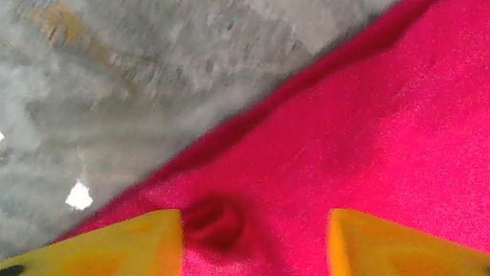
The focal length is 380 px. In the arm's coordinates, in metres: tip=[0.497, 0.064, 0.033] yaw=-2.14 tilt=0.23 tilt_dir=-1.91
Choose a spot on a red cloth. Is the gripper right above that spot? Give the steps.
Red cloth: at (418, 126)
Going straight down, the gripper lands at: (249, 211)
Error right in the picture ≈ 0.045 m
Error up in the picture ≈ 0.021 m
Picture right, in the arm's axes = (cos(yaw), sin(yaw)) = (cos(-2.14), sin(-2.14)) = (-0.539, -0.842)
Picture up, in the arm's axes = (-sin(yaw), cos(yaw)) = (0.842, -0.539)
Move = error right × picture right + error up × picture up = 0.045 × (-0.539, -0.842) + 0.021 × (0.842, -0.539) = (-0.007, -0.049) m
Goal = tip + move = (0.497, 0.064) + (-0.007, -0.049) = (0.490, 0.015) m
Length of the move = √((-0.007)² + (-0.049)²) = 0.049 m
Lined up (within 0.02 m)? 0.049 ≥ 0.02, so no
